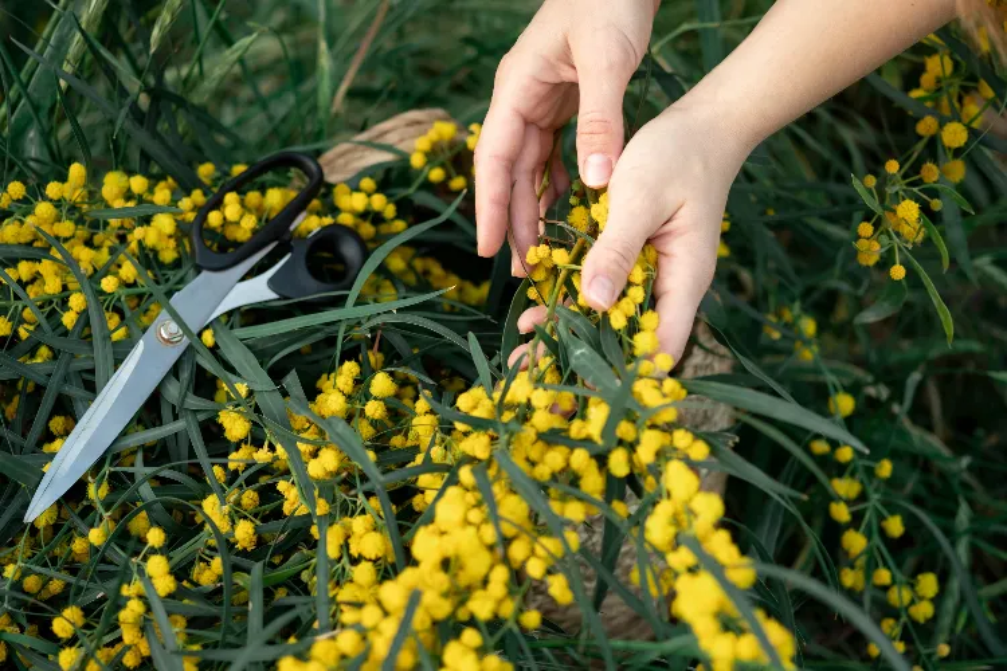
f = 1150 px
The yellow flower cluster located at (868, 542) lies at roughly 26.3in from the camera.
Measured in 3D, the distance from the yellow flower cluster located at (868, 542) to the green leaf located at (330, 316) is 13.6in.
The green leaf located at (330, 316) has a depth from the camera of 21.3in.
